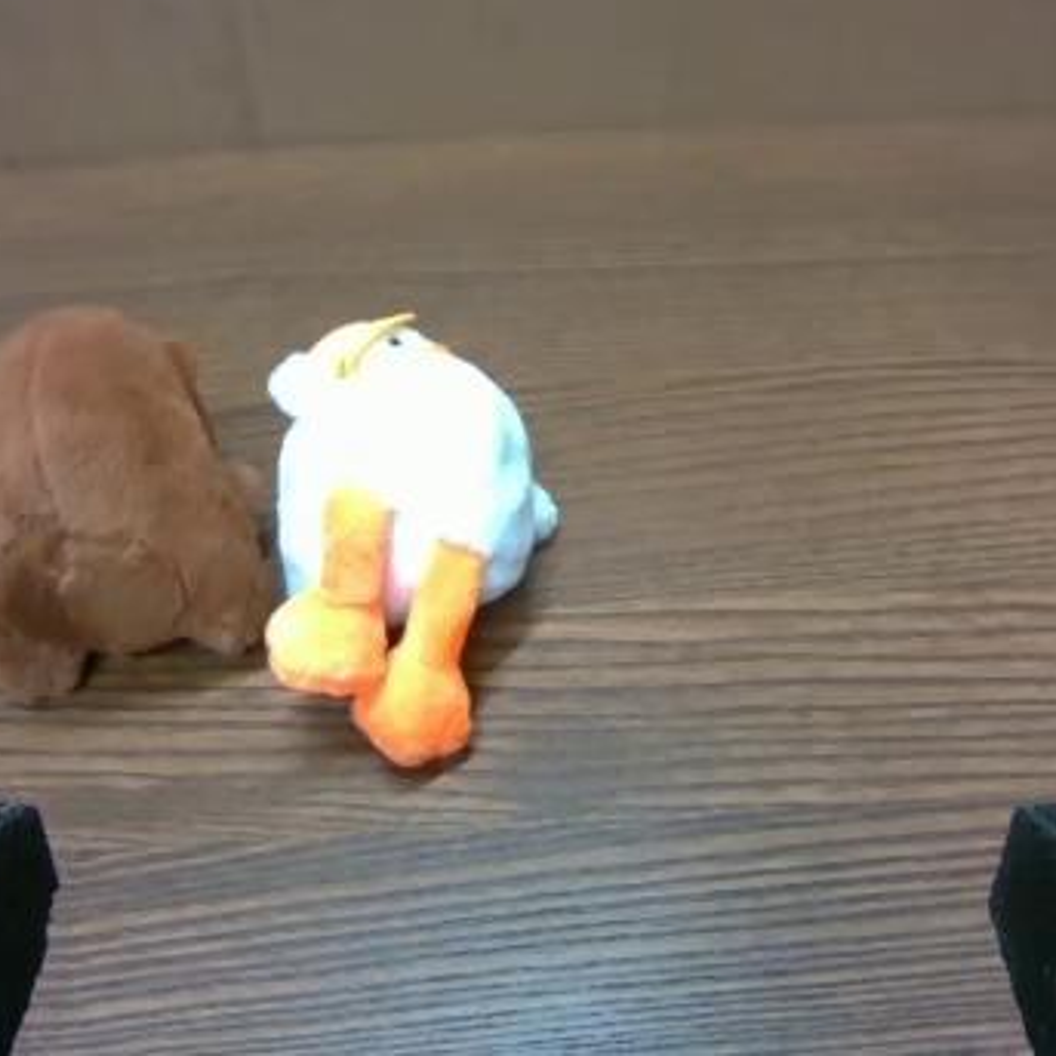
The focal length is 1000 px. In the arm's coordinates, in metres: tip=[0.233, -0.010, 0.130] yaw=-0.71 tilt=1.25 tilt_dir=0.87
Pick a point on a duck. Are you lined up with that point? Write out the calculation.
Duck: pixel (417, 515)
Going straight down, the gripper lands: below the picture
Gap right in the picture ≈ -0.027 m
Gap up in the picture ≈ 0.146 m
Picture right, in the arm's axes = (cos(yaw), sin(yaw)) = (cos(-0.71), sin(-0.71)) = (0.758, -0.652)
Picture up, in the arm's axes = (-sin(yaw), cos(yaw)) = (0.652, 0.758)
Move = gap right * picture right + gap up * picture up = -0.027 * (0.758, -0.652) + 0.146 * (0.652, 0.758) = (0.075, 0.128) m
Goal = tip + move = (0.233, -0.010) + (0.075, 0.128) = (0.308, 0.118) m
Length of the move = sqrt(0.075^2 + 0.128^2) = 0.148 m
Lined up (within 0.02 m)? 0.148 >= 0.02, so no
